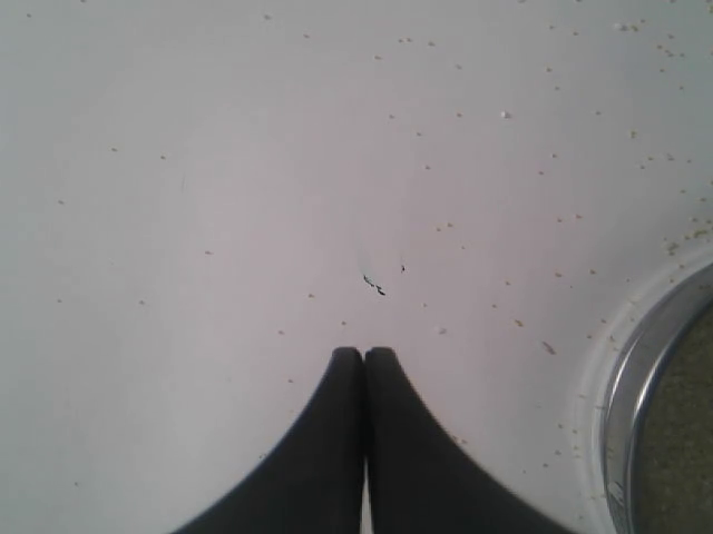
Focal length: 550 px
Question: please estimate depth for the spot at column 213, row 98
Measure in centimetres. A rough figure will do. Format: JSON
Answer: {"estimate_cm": 28}

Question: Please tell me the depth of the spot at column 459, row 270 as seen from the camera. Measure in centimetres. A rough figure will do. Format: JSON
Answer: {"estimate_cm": 27}

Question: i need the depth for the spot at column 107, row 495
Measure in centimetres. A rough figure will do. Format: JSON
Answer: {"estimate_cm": 28}

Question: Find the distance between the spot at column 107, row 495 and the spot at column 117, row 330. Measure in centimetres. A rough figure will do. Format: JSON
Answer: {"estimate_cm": 8}

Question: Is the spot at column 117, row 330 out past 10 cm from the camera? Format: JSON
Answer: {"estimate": true}

